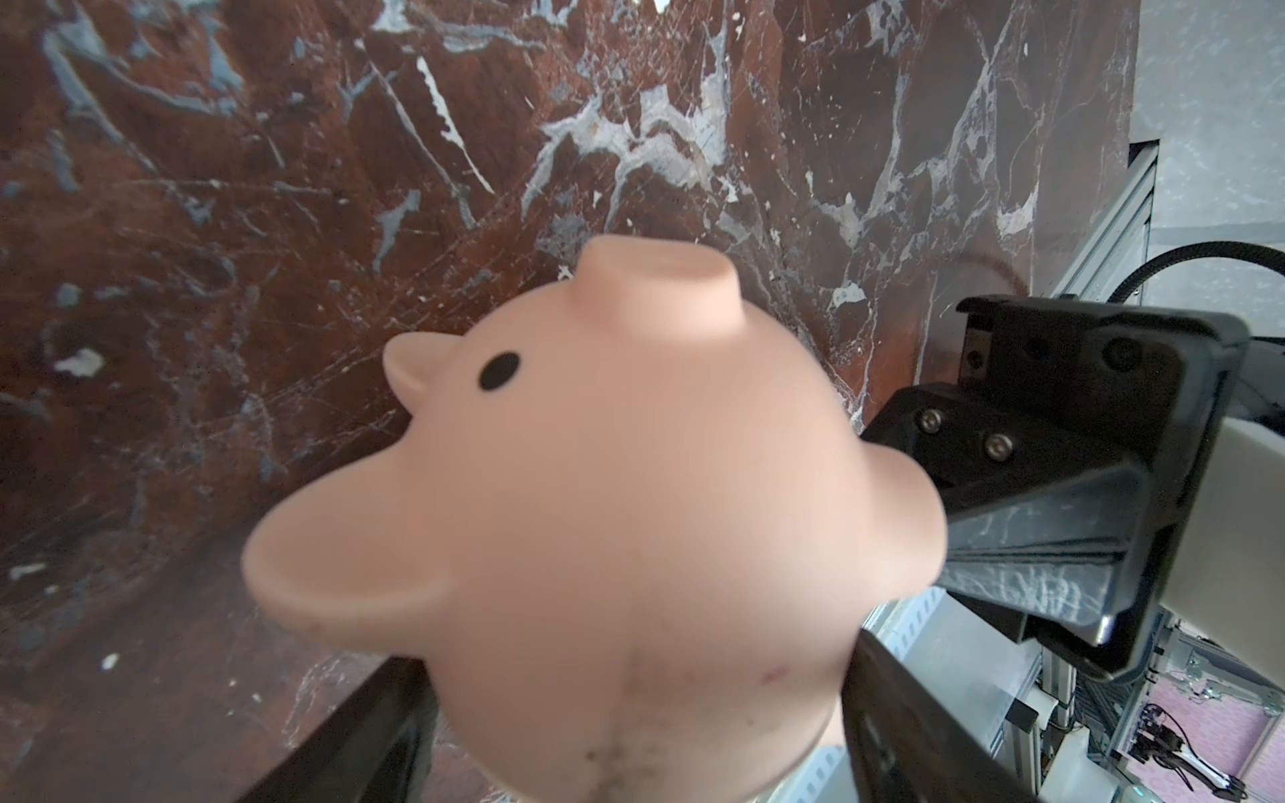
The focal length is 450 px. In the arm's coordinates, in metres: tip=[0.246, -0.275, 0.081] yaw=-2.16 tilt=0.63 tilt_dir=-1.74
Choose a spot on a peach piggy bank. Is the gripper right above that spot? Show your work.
Peach piggy bank: at (626, 533)
Spot straight below the gripper: (640, 654)
Error right in the picture ≈ -0.015 m
Error up in the picture ≈ 0.040 m
Picture right, in the arm's axes = (cos(yaw), sin(yaw)) = (cos(-2.16), sin(-2.16)) = (-0.556, -0.831)
Picture up, in the arm's axes = (-sin(yaw), cos(yaw)) = (0.831, -0.556)
Move = error right × picture right + error up × picture up = -0.015 × (-0.556, -0.831) + 0.040 × (0.831, -0.556) = (0.042, -0.010) m
New position = tip + move = (0.246, -0.275) + (0.042, -0.010) = (0.288, -0.285) m
Distance to move = √(0.042² + (-0.010)²) = 0.043 m
Lined up (within 0.02 m)? 0.043 ≥ 0.02, so no
